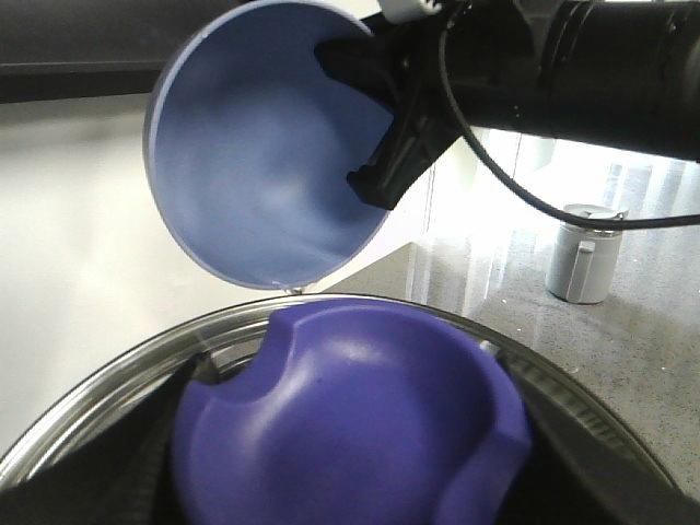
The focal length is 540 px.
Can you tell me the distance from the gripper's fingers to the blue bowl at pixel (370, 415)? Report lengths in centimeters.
1.9
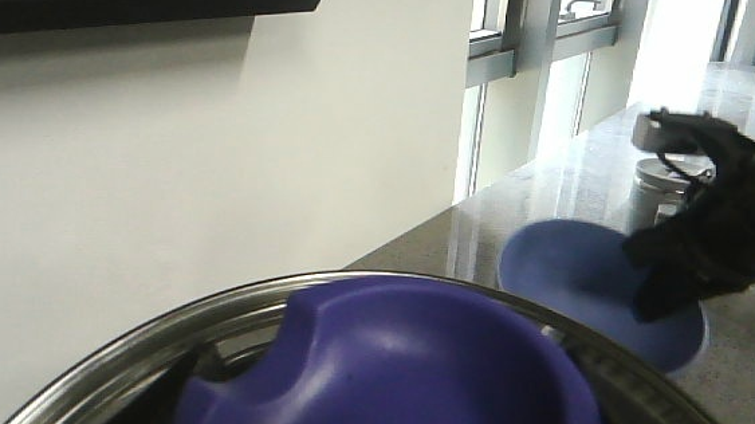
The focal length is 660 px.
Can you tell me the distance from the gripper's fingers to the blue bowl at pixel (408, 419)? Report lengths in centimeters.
2.2
